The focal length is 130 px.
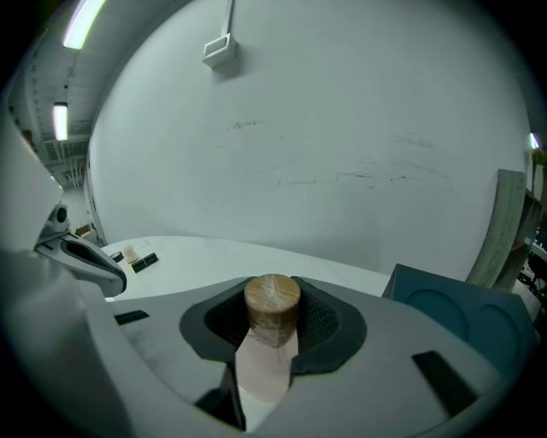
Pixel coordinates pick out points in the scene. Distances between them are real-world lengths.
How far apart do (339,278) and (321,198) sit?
0.17 m

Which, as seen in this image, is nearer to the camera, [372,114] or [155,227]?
[372,114]

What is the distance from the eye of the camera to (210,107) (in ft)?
0.85

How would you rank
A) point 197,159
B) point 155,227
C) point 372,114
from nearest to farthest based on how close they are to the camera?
point 372,114, point 197,159, point 155,227

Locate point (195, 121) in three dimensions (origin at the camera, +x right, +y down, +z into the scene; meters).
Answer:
(-0.228, -0.273, 0.282)

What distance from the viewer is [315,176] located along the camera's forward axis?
0.26 metres

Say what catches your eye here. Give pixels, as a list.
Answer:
- small bottle [272, 309]

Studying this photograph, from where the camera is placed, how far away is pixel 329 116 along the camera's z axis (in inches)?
8.36

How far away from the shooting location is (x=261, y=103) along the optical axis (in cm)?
23.5

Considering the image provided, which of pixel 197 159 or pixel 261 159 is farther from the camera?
pixel 197 159

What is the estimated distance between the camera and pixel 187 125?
0.948ft

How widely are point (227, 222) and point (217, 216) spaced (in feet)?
0.12

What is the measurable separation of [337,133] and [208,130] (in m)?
0.32

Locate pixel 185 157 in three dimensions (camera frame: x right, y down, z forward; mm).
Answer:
(-271, -182, 324)

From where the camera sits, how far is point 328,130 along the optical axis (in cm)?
22.3

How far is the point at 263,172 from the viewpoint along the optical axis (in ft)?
0.94

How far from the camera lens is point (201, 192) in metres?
0.35

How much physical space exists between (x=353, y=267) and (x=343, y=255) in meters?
0.05
